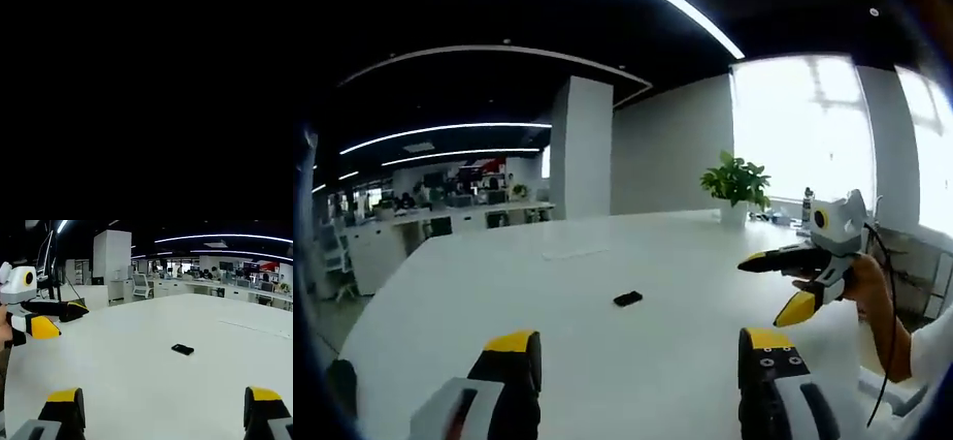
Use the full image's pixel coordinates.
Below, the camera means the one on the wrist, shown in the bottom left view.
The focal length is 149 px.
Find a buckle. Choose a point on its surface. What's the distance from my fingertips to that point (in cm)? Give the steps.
Where the fingertips would meet: at (177, 387), depth ≈ 12.8 cm
Buckle: at (182, 349), depth ≈ 29.8 cm
Forward = object depth - fingertip depth = 29.8 - 12.8 = 17.0 cm
Right of the fingertips ≈ 2.3 cm
Down from the fingertips ≈ -0.8 cm
Distance = sqrt(forward^2 + right^2 + down^2) = sqrt(17.0^2 + 2.3^2 + (-0.8)^2) = 17.2 cm
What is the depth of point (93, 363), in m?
0.240
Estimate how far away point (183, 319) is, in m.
0.509
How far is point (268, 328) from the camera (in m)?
0.440
